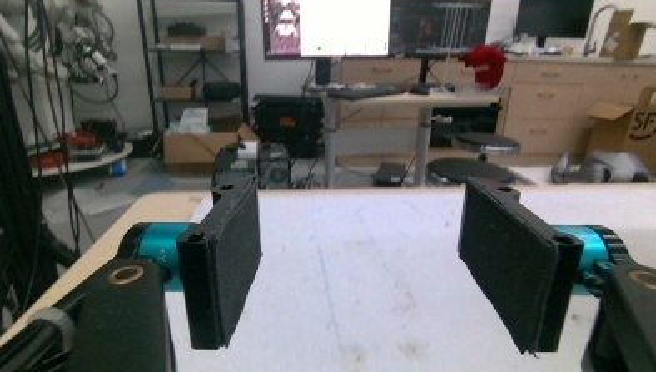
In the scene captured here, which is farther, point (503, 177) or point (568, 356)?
point (503, 177)

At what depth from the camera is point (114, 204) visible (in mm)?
2029

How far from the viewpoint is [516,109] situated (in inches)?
110.06

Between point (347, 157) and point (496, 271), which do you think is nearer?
point (496, 271)

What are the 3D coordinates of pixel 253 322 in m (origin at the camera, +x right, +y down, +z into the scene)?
(-0.049, 0.091, 0.240)

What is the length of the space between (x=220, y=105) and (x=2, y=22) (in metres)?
1.375

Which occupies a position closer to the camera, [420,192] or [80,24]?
[420,192]

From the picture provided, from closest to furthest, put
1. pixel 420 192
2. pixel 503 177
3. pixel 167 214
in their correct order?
pixel 167 214 < pixel 420 192 < pixel 503 177

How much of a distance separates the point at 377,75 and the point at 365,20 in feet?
2.925

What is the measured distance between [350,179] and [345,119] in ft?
1.576

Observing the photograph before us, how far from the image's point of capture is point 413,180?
2228 millimetres

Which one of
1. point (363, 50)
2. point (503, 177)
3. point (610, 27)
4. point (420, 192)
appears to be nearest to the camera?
point (420, 192)

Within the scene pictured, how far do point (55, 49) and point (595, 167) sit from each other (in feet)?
11.360

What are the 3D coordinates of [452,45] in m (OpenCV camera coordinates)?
(0.619, -0.698, 1.796)

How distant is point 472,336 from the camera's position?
0.233 metres

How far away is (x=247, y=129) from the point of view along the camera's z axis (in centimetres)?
272.6

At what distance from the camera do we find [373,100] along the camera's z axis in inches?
58.56

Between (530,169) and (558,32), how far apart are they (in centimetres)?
125.6

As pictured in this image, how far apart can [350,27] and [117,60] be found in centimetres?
218.6

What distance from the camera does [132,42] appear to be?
2883 mm

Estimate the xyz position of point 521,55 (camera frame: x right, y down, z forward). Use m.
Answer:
(1.475, -0.989, 2.734)

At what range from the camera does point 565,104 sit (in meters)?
2.808

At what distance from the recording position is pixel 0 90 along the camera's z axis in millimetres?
873
